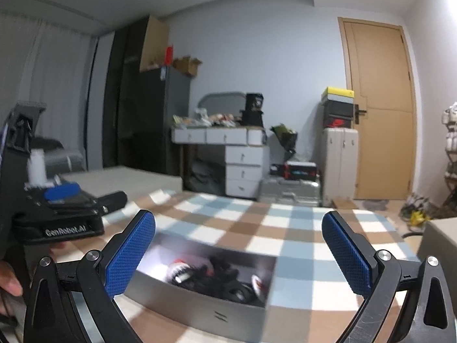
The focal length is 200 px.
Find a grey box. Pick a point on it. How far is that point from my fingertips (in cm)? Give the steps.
Where the fingertips would meet: at (241, 208), depth ≈ 12.9 cm
Grey box: at (276, 189), depth ≈ 145.9 cm
Ahead = object depth - fingertip depth = 145.9 - 12.9 = 133.0 cm
Right of the fingertips ≈ 27.0 cm
Down from the fingertips ≈ 23.0 cm
Total distance = √(ahead² + right² + down²) = √(133.0² + 27.0² + 23.0²) = 137.6 cm
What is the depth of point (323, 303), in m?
0.19
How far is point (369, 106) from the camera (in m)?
1.80
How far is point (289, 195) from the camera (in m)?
1.42
